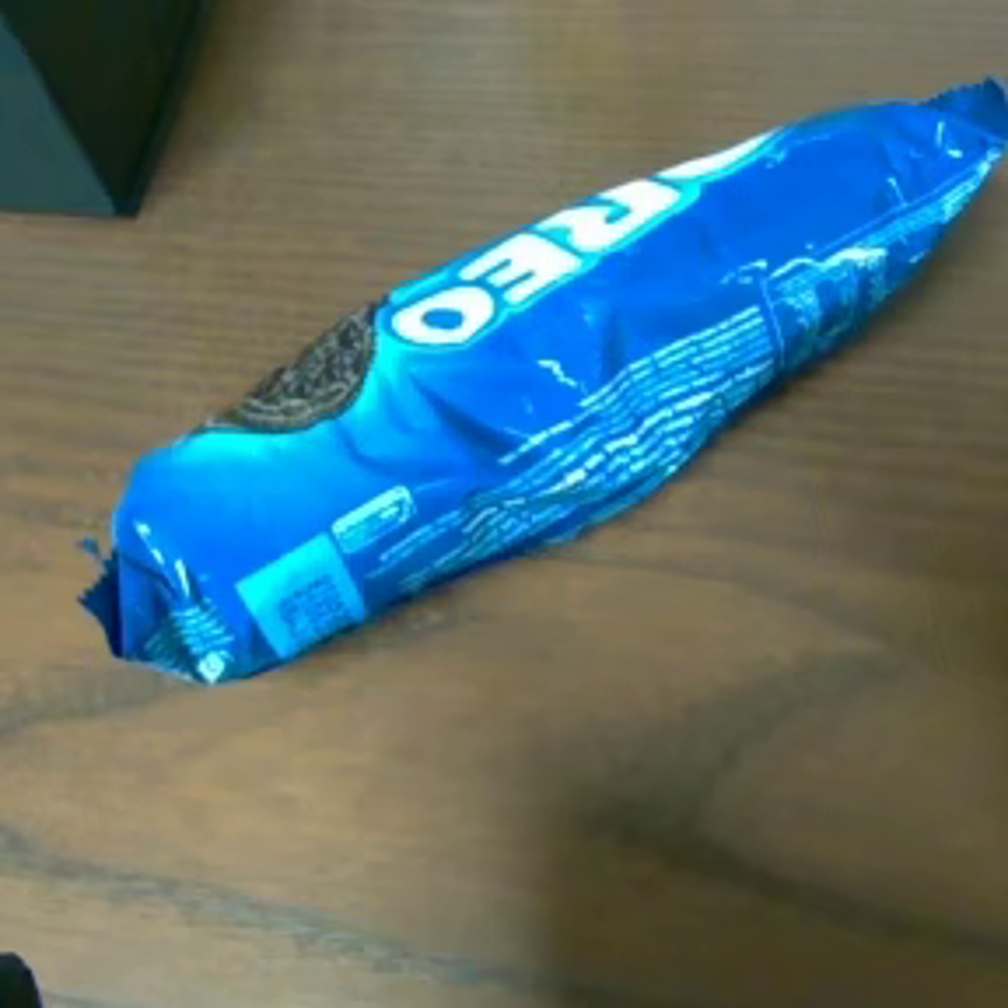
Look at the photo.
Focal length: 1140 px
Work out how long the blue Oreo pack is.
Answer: Roughly 6.9 inches at its longest.
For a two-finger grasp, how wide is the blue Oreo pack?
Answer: Close to 2.1 inches.
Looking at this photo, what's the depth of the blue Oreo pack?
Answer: Roughly 7.6 inches from the viewpoint.
